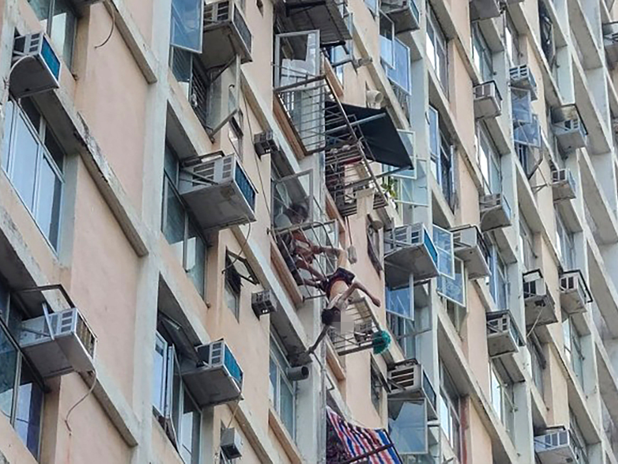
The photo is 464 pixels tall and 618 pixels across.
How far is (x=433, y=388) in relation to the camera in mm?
24559

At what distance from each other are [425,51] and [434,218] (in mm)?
2466

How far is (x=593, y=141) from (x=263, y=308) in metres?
21.2

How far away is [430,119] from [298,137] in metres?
6.35

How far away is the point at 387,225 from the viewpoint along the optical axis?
24654 millimetres

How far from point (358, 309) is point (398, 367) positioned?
1909 millimetres

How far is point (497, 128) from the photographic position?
3107 cm

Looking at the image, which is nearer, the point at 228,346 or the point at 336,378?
the point at 228,346

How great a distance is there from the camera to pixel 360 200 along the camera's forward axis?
930 inches

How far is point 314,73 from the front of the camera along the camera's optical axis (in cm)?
2133

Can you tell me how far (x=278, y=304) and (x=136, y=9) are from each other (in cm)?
360

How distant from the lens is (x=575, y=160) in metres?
36.6

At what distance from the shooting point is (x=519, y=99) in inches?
1282

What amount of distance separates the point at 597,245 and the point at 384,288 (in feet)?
49.2

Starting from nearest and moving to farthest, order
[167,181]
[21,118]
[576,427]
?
1. [21,118]
2. [167,181]
3. [576,427]

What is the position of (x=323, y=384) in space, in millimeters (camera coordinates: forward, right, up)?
(20484, 143, -1547)

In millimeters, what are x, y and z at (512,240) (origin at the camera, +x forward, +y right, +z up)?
(30431, 3067, -131)

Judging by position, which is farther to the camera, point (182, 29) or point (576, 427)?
point (576, 427)

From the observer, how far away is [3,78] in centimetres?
1456

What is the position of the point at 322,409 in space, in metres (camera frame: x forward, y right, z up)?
(20.30, 0.14, -1.78)

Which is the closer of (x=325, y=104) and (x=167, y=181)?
(x=167, y=181)

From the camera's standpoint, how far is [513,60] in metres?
33.8

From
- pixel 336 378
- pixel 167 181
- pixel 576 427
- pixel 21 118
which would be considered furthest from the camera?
pixel 576 427
